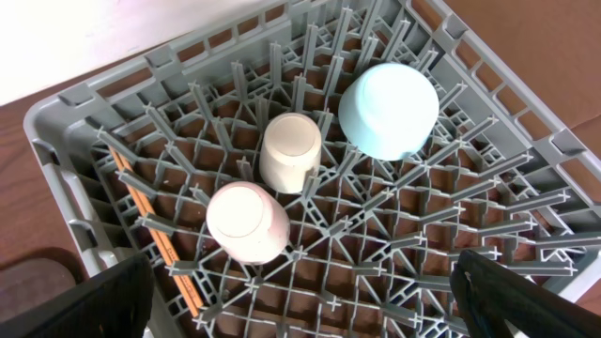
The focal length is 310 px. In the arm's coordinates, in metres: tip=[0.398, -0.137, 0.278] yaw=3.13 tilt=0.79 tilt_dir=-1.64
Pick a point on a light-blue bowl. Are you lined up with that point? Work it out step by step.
Light-blue bowl: at (389, 101)
Going straight down, the gripper lands at: (285, 282)
Offset right in the image: about 0.109 m
Offset up in the image: about 0.187 m
Image right, in the arm's axes = (cos(yaw), sin(yaw)) = (cos(3.13), sin(3.13)) = (-1.000, 0.012)
Image up, in the arm's axes = (-sin(yaw), cos(yaw)) = (-0.012, -1.000)
Move = offset right * image right + offset up * image up = 0.109 * (-1.000, 0.012) + 0.187 * (-0.012, -1.000) = (-0.111, -0.186) m
Goal = tip + move = (0.398, -0.137) + (-0.111, -0.186) = (0.287, -0.323) m
Length of the move = sqrt((-0.111)^2 + (-0.186)^2) = 0.217 m
Lined up (within 0.02 m)? 0.217 >= 0.02, so no
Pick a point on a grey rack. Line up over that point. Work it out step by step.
Grey rack: at (483, 193)
Going straight down, the gripper lands at: (285, 282)
Offset right in the image: about 0.253 m
Offset up in the image: about 0.108 m
Image right, in the arm's axes = (cos(yaw), sin(yaw)) = (cos(3.13), sin(3.13)) = (-1.000, 0.012)
Image up, in the arm's axes = (-sin(yaw), cos(yaw)) = (-0.012, -1.000)
Move = offset right * image right + offset up * image up = 0.253 * (-1.000, 0.012) + 0.108 * (-0.012, -1.000) = (-0.254, -0.105) m
Goal = tip + move = (0.398, -0.137) + (-0.254, -0.105) = (0.144, -0.242) m
Length of the move = sqrt((-0.254)^2 + (-0.105)^2) = 0.275 m
Lined up to begin with (within 0.02 m)? 0.275 >= 0.02, so no
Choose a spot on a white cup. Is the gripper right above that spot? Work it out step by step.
White cup: at (247, 217)
Going straight down, the gripper lands at: (285, 282)
Offset right in the image: about -0.035 m
Offset up in the image: about 0.051 m
Image right, in the arm's axes = (cos(yaw), sin(yaw)) = (cos(3.13), sin(3.13)) = (-1.000, 0.012)
Image up, in the arm's axes = (-sin(yaw), cos(yaw)) = (-0.012, -1.000)
Move = offset right * image right + offset up * image up = -0.035 * (-1.000, 0.012) + 0.051 * (-0.012, -1.000) = (0.034, -0.051) m
Goal = tip + move = (0.398, -0.137) + (0.034, -0.051) = (0.432, -0.188) m
Length of the move = sqrt(0.034^2 + (-0.051)^2) = 0.061 m
Lined up (within 0.02 m)? 0.061 >= 0.02, so no
